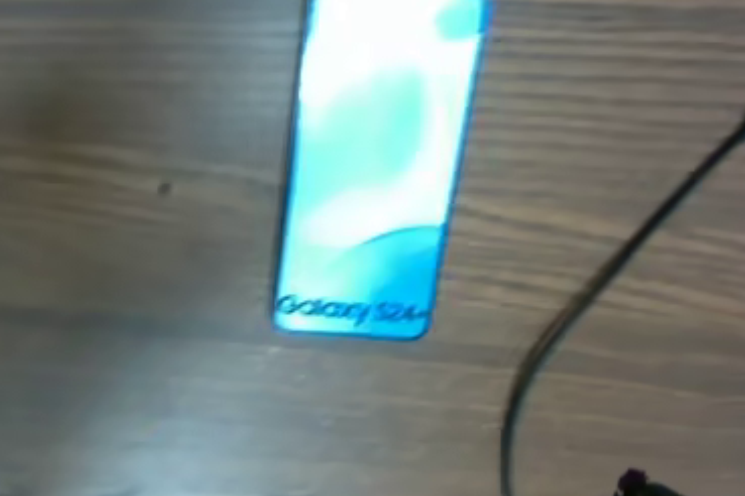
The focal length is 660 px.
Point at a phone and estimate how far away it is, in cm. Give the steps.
Position in the image: (394, 31)
Edges: (292, 143), (460, 167)
Size in the image = √((460 − 292)² + (167 − 143)²) = 170 px
Actual size ≈ 7.5 cm
Distance from the camera = focal length × actual size ÷ size in the image = 660 × 7.5 ÷ 170 = 29.1 cm
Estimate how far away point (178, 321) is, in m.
0.30
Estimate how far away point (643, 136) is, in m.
0.31
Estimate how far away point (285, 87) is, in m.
0.28
